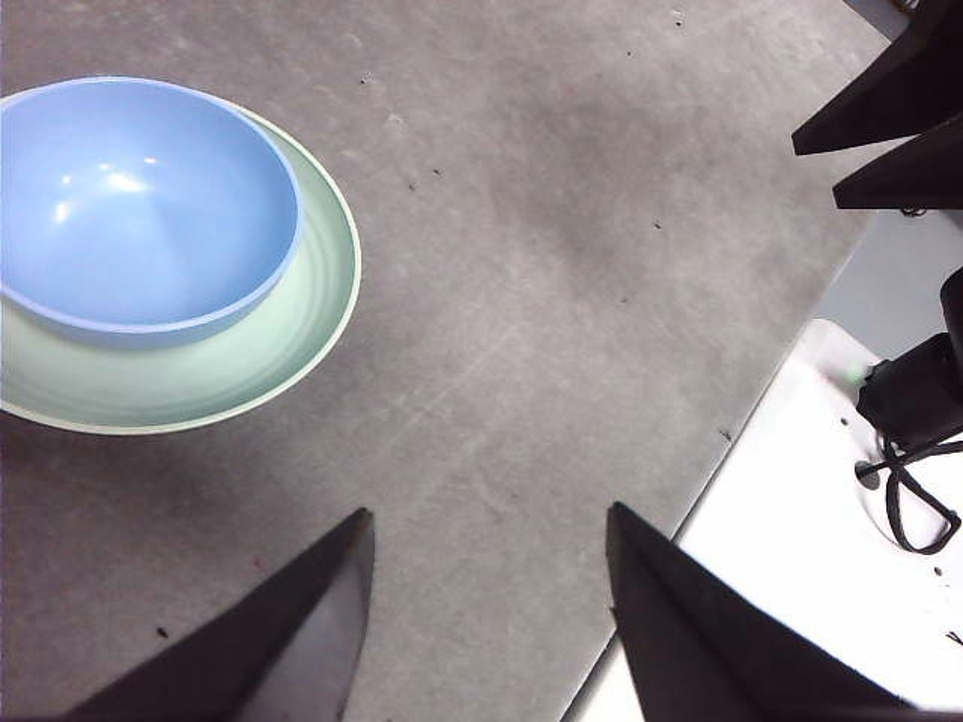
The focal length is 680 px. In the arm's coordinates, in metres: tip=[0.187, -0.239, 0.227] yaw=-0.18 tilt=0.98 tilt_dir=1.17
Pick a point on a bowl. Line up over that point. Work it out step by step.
Bowl: pixel (136, 203)
Where the gripper would land: (350, 693)
Gap right in the picture ≈ -0.126 m
Gap up in the picture ≈ 0.194 m
Picture right, in the arm's axes = (cos(yaw), sin(yaw)) = (cos(-0.18), sin(-0.18)) = (0.984, -0.179)
Picture up, in the arm's axes = (-sin(yaw), cos(yaw)) = (0.179, 0.984)
Move = gap right × picture right + gap up × picture up = -0.126 × (0.984, -0.179) + 0.194 × (0.179, 0.984) = (-0.089, 0.213) m
Goal = tip + move = (0.187, -0.239) + (-0.089, 0.213) = (0.098, -0.026) m
Length of the move = √((-0.089)² + 0.213²) = 0.231 m
Lined up before moving (within 0.02 m)? 0.231 ≥ 0.02, so no
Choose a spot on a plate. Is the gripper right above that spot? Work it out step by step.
Plate: pixel (286, 339)
Where the gripper would land: (350, 693)
Gap right in the picture ≈ -0.050 m
Gap up in the picture ≈ 0.135 m
Picture right, in the arm's axes = (cos(yaw), sin(yaw)) = (cos(-0.18), sin(-0.18)) = (0.984, -0.179)
Picture up, in the arm's axes = (-sin(yaw), cos(yaw)) = (0.179, 0.984)
Move = gap right × picture right + gap up × picture up = -0.050 × (0.984, -0.179) + 0.135 × (0.179, 0.984) = (-0.025, 0.142) m
Goal = tip + move = (0.187, -0.239) + (-0.025, 0.142) = (0.162, -0.097) m
Length of the move = √((-0.025)² + 0.142²) = 0.144 m
Lined up (within 0.02 m)? 0.144 ≥ 0.02, so no
